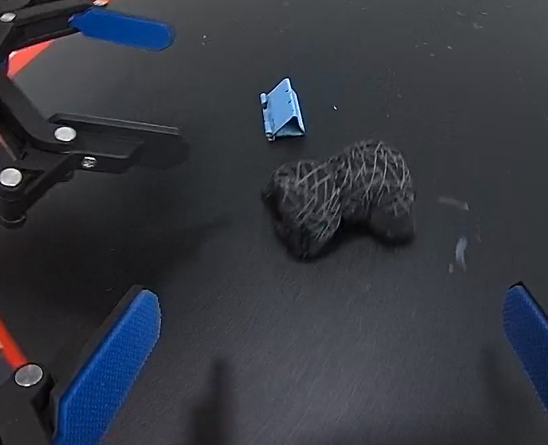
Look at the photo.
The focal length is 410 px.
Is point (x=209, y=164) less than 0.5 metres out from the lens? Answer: yes
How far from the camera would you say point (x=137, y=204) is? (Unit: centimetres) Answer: The depth is 20.7 centimetres.
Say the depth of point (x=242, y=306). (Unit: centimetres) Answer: Around 16.9 centimetres.
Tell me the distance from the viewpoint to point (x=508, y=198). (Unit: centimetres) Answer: Around 17.2 centimetres.
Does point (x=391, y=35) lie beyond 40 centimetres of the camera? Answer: no
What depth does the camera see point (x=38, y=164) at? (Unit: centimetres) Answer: Approximately 11.6 centimetres.
